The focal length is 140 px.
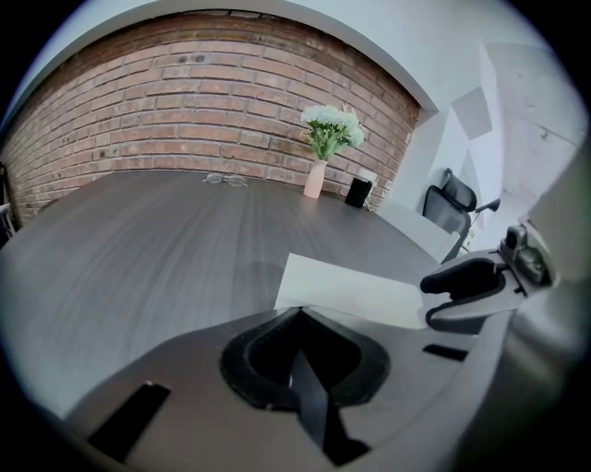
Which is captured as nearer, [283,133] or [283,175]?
[283,133]

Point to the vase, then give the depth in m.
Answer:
(315, 180), 0.446 m

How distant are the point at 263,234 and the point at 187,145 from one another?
50.8 cm

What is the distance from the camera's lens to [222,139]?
0.412 m

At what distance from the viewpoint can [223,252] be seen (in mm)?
159

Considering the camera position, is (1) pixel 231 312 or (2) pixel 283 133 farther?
(2) pixel 283 133

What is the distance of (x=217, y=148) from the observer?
0.425 meters

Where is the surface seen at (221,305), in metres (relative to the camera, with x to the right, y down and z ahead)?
(-0.065, 0.061, 0.105)

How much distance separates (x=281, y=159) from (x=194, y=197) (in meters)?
0.374

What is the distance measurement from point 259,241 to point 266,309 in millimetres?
103

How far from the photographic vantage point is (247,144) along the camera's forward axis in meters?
0.448

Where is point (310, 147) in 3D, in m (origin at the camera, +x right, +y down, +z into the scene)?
(0.059, -0.359, 0.511)

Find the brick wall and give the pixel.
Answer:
(184, 100)

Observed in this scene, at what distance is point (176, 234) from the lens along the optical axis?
157 millimetres

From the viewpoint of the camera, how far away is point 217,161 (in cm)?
45.0

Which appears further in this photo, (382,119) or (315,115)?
(382,119)

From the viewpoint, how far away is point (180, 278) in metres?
0.111

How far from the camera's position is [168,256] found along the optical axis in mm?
125

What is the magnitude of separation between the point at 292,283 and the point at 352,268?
11.8cm
